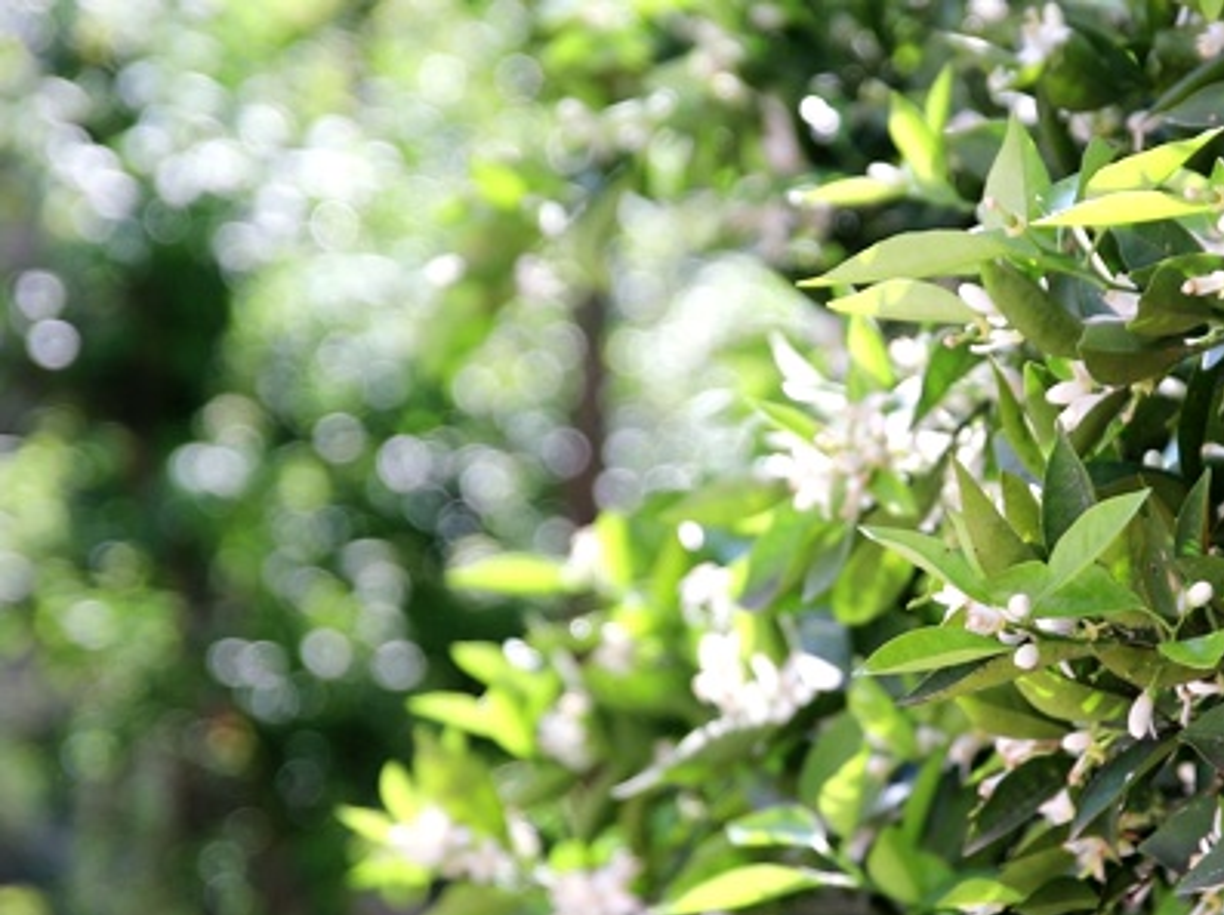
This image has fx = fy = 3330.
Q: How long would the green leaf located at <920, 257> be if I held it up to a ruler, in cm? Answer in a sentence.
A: At its longest, the green leaf located at <920, 257> measures roughly 6.2 cm.
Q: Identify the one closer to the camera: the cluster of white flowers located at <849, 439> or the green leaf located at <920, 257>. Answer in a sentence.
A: Of the cluster of white flowers located at <849, 439> and the green leaf located at <920, 257>, the one in front from the camera's view is the green leaf.
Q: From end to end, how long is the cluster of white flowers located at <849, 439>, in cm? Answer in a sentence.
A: The longest visible dimension of the cluster of white flowers located at <849, 439> is 9.5 cm.
